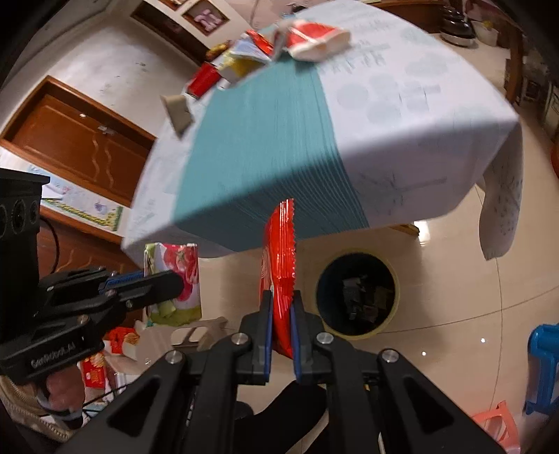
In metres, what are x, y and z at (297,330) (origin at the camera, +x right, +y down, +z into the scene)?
(0.008, 0.039, 0.087)

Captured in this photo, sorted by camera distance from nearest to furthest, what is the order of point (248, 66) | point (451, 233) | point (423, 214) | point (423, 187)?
point (423, 187), point (423, 214), point (248, 66), point (451, 233)

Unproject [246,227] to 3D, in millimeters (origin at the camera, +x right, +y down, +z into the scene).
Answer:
(-41, -16, 257)

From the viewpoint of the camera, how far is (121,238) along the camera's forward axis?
1.500m

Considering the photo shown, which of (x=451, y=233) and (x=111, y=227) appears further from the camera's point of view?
(x=111, y=227)

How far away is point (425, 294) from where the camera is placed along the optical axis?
1.902ft

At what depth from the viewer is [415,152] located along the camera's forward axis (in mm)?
129

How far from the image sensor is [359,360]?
0.232 ft

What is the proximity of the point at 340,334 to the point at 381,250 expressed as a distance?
0.368 metres

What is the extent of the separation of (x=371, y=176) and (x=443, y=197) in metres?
0.094

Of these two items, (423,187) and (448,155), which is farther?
(423,187)

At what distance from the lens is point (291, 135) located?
0.187 m

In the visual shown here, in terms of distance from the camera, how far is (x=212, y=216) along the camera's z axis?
0.235 meters

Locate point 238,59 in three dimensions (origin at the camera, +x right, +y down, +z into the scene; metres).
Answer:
(-0.075, -0.322, 0.273)

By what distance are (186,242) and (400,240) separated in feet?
2.244

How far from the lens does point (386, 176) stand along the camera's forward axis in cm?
15.7

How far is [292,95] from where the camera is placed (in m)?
0.209

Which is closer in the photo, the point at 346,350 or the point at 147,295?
the point at 346,350

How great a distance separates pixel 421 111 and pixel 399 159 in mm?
50

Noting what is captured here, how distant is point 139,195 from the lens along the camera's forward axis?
15.79 inches

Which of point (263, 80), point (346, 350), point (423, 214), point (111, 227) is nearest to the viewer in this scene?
point (346, 350)

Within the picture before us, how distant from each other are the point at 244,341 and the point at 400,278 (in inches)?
28.16

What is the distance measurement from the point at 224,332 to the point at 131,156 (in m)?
2.037
